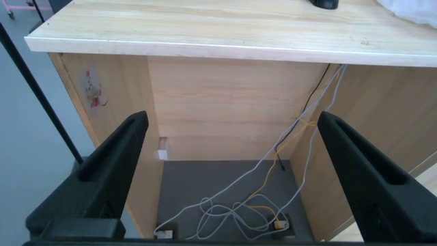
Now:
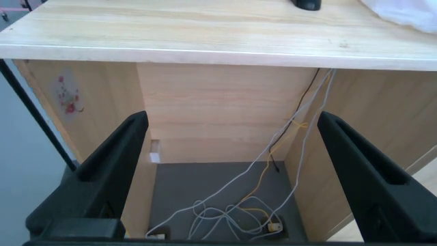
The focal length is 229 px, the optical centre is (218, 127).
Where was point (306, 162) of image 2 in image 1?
[313, 160]
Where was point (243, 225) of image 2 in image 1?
[250, 222]
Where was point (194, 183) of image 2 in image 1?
[201, 180]
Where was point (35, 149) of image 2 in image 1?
[43, 146]
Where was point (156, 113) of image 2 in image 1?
[164, 111]
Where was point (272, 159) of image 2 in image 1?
[278, 158]
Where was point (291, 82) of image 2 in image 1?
[299, 81]
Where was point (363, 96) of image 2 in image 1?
[373, 94]
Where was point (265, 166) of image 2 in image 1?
[272, 164]
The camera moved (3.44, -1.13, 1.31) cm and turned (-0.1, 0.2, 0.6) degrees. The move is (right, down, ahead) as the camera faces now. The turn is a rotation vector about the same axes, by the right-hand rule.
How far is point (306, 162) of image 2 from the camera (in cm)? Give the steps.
Match in image 1: (313, 160)
Lens distortion: small
With the camera's turn undone = (313, 160) rotated by (0.1, -0.2, -0.6) degrees = (312, 159)
Shift in x = 312 − 306 = 6 px, too small to triangulate
Estimated depth ≈ 107.4 cm
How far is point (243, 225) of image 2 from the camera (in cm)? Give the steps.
Match in image 1: (250, 222)
Lens distortion: small
With the camera's turn undone = (250, 222) rotated by (0.1, -0.2, -0.6) degrees = (250, 221)
Shift in x = 250 − 243 = 7 px, too small to triangulate
Estimated depth ≈ 108.8 cm
